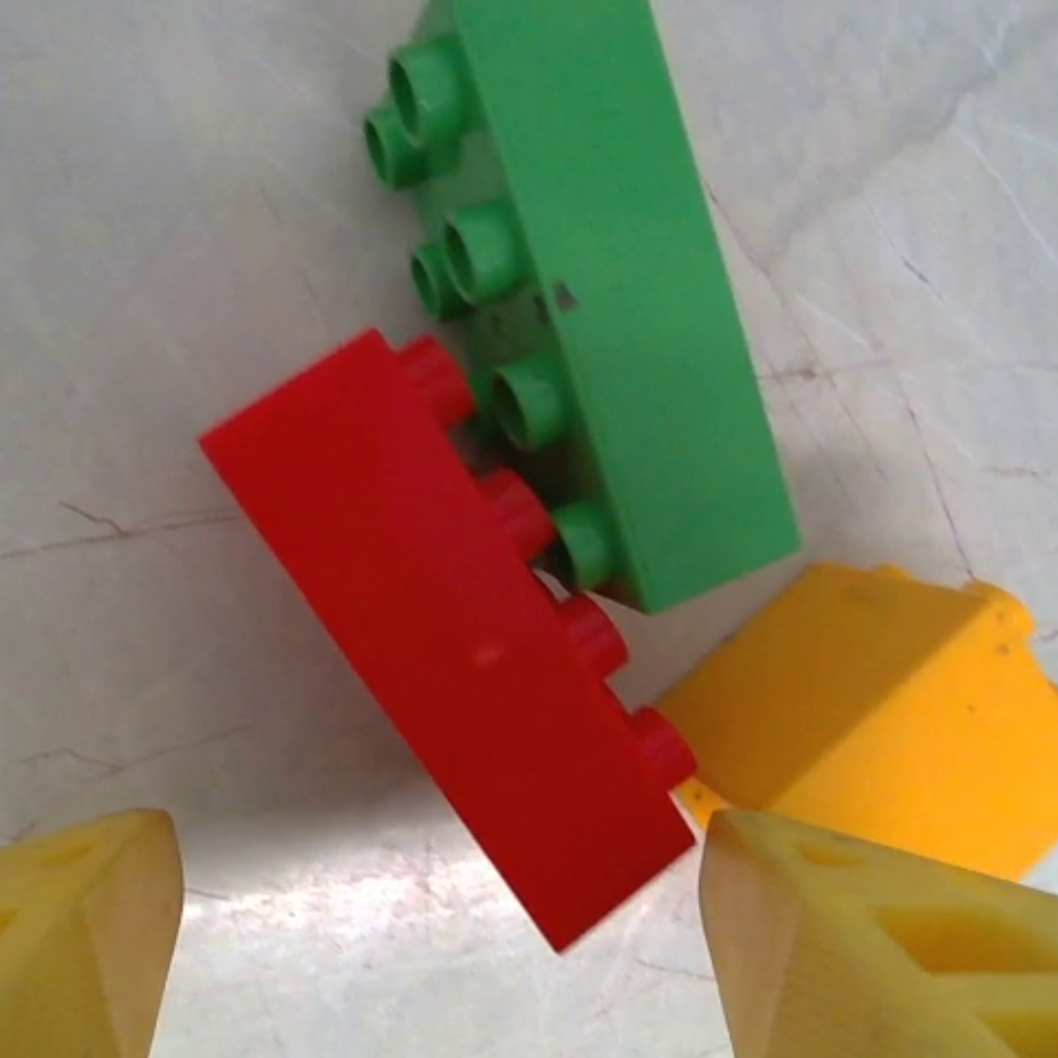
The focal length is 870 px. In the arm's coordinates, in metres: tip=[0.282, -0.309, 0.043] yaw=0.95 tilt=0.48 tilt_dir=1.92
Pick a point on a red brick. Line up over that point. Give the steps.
Red brick: pixel (448, 662)
Spot straight below the gripper: (391, 785)
Gap right in the image ≈ -0.002 m
Gap up in the image ≈ 0.024 m
Image right, in the arm's axes = (cos(yaw), sin(yaw)) = (cos(0.95), sin(0.95)) = (0.582, 0.813)
Image up, in the arm's axes = (-sin(yaw), cos(yaw)) = (-0.813, 0.582)
Move = gap right · image right + gap up · image up = -0.002 · (0.582, 0.813) + 0.024 · (-0.813, 0.582) = (-0.021, 0.012) m
New position = tip + move = (0.282, -0.309) + (-0.021, 0.012) = (0.261, -0.297) m
Distance to move = √((-0.021)² + 0.012²) = 0.024 m
Lined up before the move (within 0.02 m)? 0.024 ≥ 0.02, so no
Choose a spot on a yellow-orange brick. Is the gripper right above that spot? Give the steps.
Yellow-orange brick: pixel (889, 706)
Spot straight below the gripper: (391, 785)
Gap right in the image ≈ 0.049 m
Gap up in the image ≈ 0.015 m
Image right, in the arm's axes = (cos(yaw), sin(yaw)) = (cos(0.95), sin(0.95)) = (0.582, 0.813)
Image up, in the arm's axes = (-sin(yaw), cos(yaw)) = (-0.813, 0.582)
Move = gap right · image right + gap up · image up = 0.049 · (0.582, 0.813) + 0.015 · (-0.813, 0.582) = (0.016, 0.049) m
New position = tip + move = (0.282, -0.309) + (0.016, 0.049) = (0.298, -0.260) m
Distance to move = √(0.016² + 0.049²) = 0.052 m
Lined up (within 0.02 m)? 0.052 ≥ 0.02, so no
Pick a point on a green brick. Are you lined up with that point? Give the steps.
Green brick: pixel (624, 287)
Spot straight below the gripper: (391, 785)
Gap right in the image ≈ 0.016 m
Gap up in the image ≈ 0.059 m
Image right, in the arm's axes = (cos(yaw), sin(yaw)) = (cos(0.95), sin(0.95)) = (0.582, 0.813)
Image up, in the arm's axes = (-sin(yaw), cos(yaw)) = (-0.813, 0.582)
Move = gap right · image right + gap up · image up = 0.016 · (0.582, 0.813) + 0.059 · (-0.813, 0.582) = (-0.039, 0.047) m
New position = tip + move = (0.282, -0.309) + (-0.039, 0.047) = (0.243, -0.262) m
Distance to move = √((-0.039)² + 0.047²) = 0.061 m
Lined up (within 0.02 m)? 0.061 ≥ 0.02, so no
